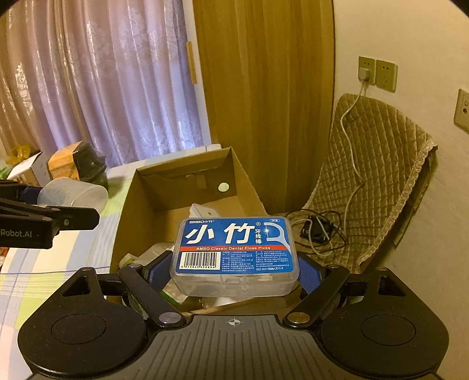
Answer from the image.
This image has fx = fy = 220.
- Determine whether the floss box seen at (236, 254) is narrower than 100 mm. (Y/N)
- Y
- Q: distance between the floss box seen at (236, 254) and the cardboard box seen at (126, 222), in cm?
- 26.4 cm
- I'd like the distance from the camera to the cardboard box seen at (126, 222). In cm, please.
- 32.1 cm
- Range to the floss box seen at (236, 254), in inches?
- 4.9 in
